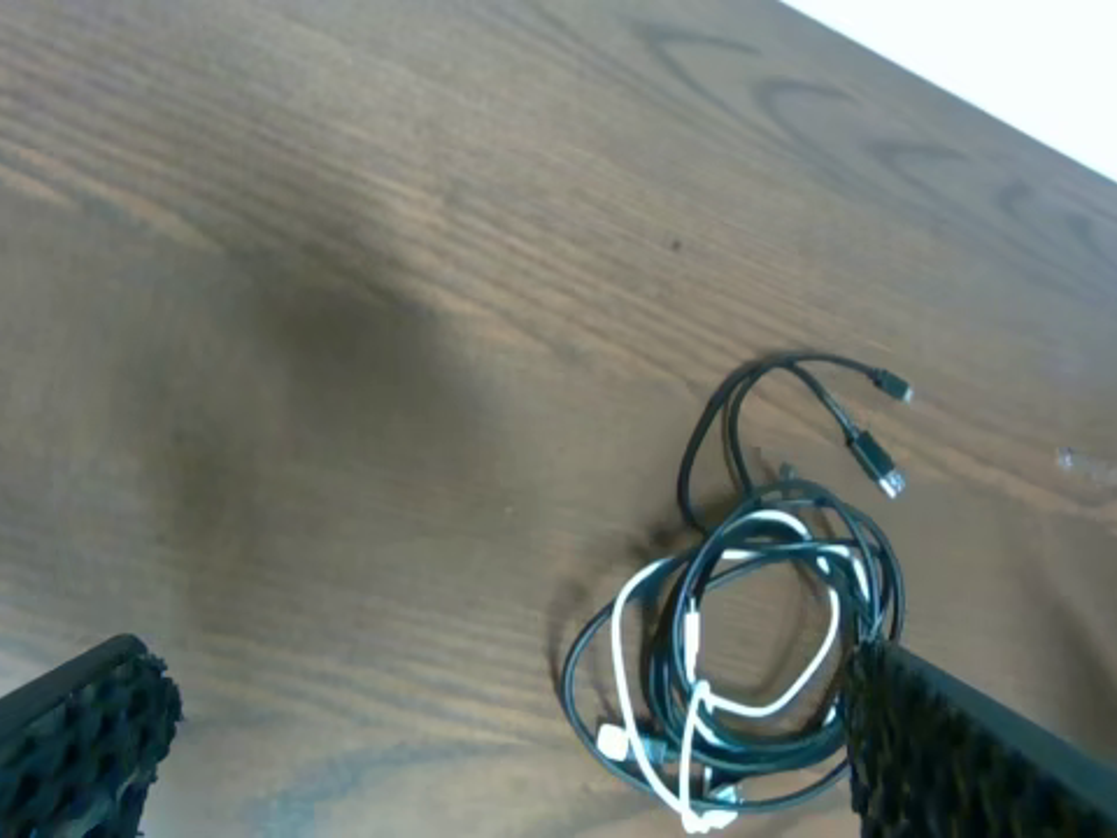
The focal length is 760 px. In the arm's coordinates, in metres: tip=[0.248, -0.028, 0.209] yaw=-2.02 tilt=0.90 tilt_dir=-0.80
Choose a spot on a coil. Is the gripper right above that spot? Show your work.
Coil: pixel (745, 652)
Where the gripper would land: (269, 701)
Error right in the image ≈ 0.224 m
Error up in the image ≈ 0.025 m
Image right, in the arm's axes = (cos(yaw), sin(yaw)) = (cos(-2.02), sin(-2.02)) = (-0.434, -0.901)
Image up, in the arm's axes = (-sin(yaw), cos(yaw)) = (0.901, -0.434)
Move = error right * image right + error up * image up = 0.224 * (-0.434, -0.901) + 0.025 * (0.901, -0.434) = (-0.075, -0.213) m
New position = tip + move = (0.248, -0.028) + (-0.075, -0.213) = (0.173, -0.241) m
Distance to move = sqrt((-0.075)^2 + (-0.213)^2) = 0.226 m
Lined up (within 0.02 m)? 0.226 >= 0.02, so no
